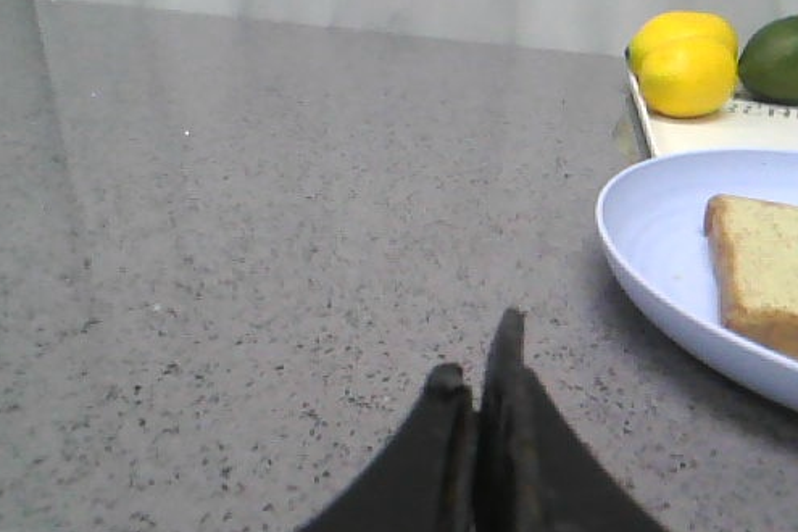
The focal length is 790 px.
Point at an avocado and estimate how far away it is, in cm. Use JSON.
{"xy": [792, 62], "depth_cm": 58.9}
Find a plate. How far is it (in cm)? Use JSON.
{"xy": [653, 202], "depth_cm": 37.4}
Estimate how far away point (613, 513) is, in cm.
7.8
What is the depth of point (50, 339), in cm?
26.7
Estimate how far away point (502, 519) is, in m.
0.091
